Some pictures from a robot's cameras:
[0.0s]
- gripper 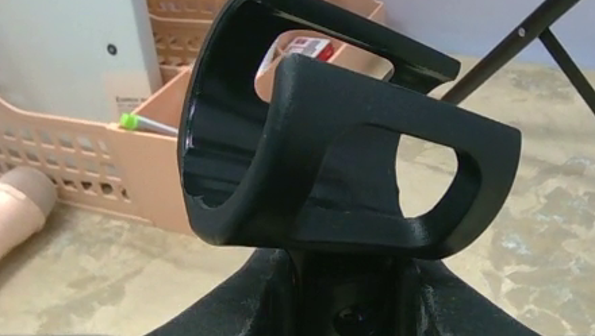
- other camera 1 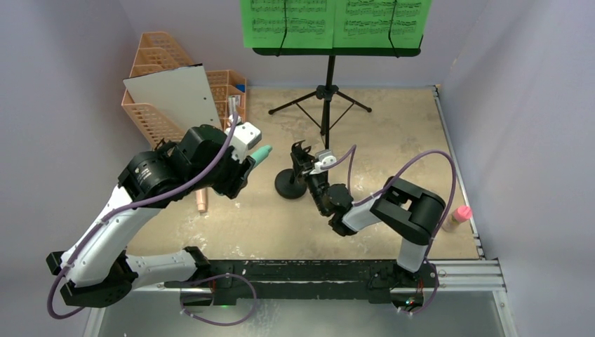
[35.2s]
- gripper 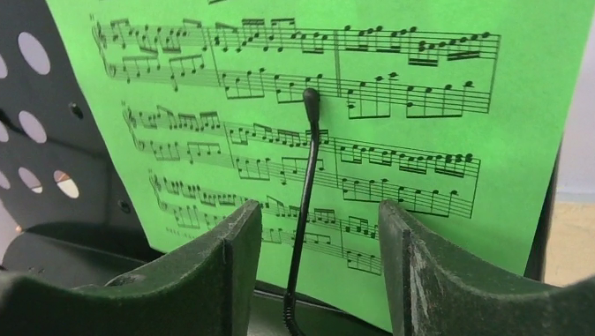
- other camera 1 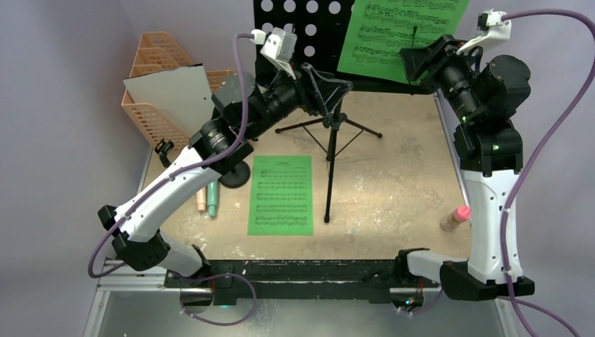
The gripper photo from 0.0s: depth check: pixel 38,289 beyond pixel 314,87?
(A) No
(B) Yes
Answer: B
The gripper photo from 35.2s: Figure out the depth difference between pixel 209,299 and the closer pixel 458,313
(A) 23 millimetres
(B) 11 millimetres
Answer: A
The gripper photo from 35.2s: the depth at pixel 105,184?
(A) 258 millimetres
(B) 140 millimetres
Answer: A
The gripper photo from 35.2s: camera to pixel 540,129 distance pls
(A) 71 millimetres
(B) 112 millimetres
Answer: B
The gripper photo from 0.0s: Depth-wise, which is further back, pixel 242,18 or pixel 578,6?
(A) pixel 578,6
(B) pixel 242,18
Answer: A
